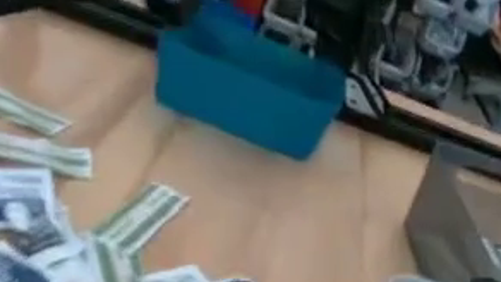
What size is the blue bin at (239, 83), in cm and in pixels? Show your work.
True size ≈ 17.8 cm
Opposite edges: (159, 47), (334, 117)
Size in the image = √((334 − 159)² + (117 − 47)²) = 188 px
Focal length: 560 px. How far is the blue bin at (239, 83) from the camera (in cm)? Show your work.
Distance from the camera = focal length × true size / size in the image = 560 × 17.8 / 188 = 53.0 cm
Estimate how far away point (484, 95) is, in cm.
370.7
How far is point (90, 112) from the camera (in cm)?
49.6
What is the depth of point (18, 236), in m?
0.335
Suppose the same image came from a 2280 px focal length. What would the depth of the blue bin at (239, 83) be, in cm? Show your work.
Distance from the camera = focal length × true size / size in the image = 2280 × 17.8 / 188 = 215.9 cm
